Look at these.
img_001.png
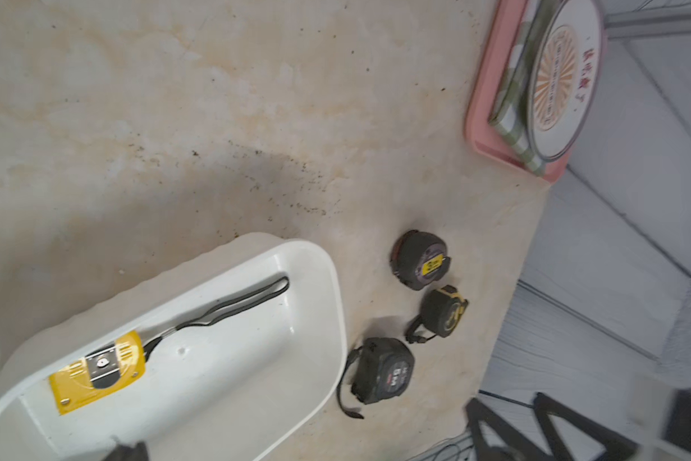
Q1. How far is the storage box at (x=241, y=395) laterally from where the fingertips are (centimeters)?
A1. 5.2 cm left

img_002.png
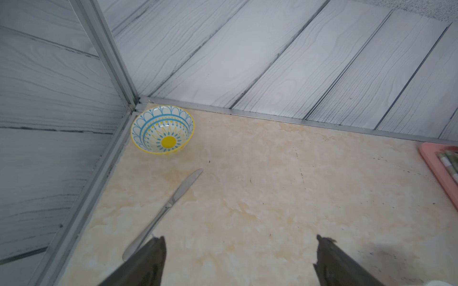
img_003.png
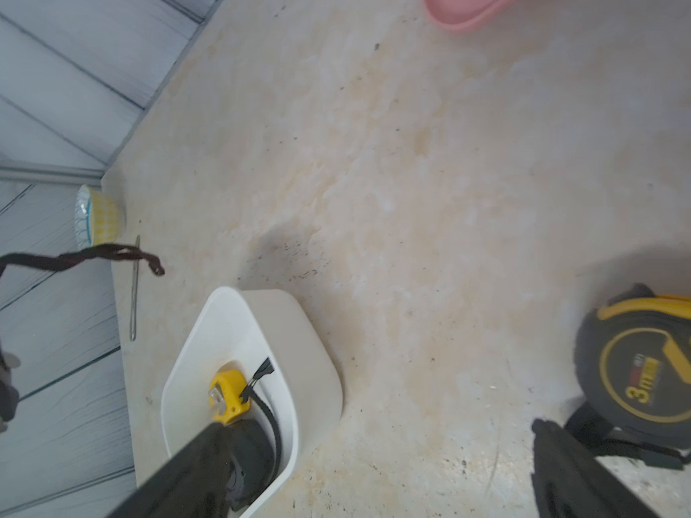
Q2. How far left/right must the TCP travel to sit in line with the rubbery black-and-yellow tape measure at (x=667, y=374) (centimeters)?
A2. 12.0 cm right

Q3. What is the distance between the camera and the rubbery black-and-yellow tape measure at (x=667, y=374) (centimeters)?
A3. 14.3 cm

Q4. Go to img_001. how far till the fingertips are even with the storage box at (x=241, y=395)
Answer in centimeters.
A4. 18.9 cm

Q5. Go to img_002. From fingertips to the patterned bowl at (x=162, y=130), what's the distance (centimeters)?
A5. 33.7 cm

